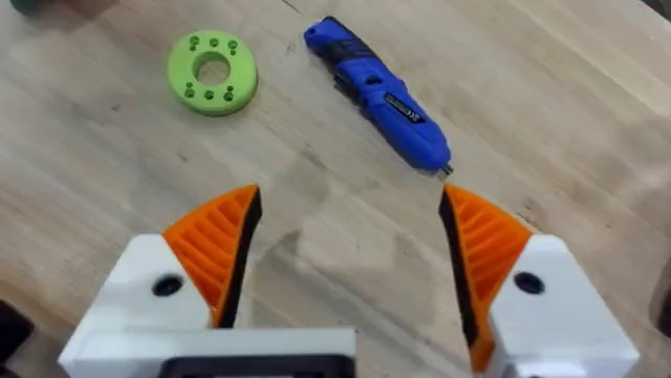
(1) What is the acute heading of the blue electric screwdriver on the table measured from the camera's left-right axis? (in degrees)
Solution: 51
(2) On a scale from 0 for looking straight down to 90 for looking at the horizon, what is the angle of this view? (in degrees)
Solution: 11
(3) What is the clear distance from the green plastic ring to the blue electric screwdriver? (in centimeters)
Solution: 5.7
